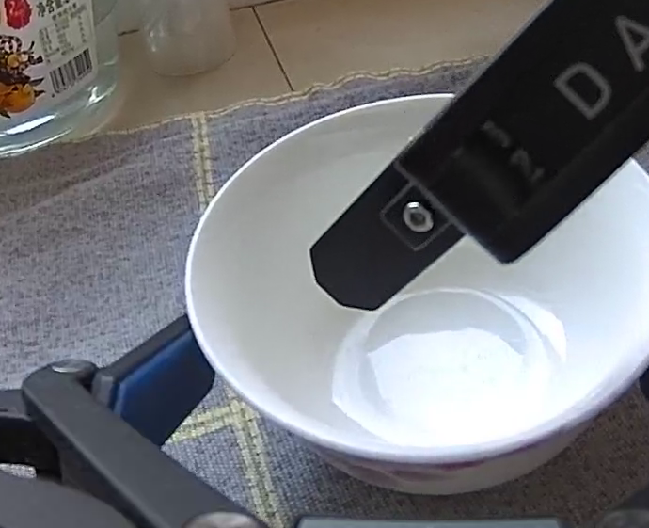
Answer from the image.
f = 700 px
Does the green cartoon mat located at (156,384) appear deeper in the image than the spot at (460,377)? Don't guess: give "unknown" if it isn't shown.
unknown
Where in the image do you see the grey mat, and how far from the camera (in meters)? Don't guess: give "unknown" if it isn't shown.
(59,223), 0.25 m
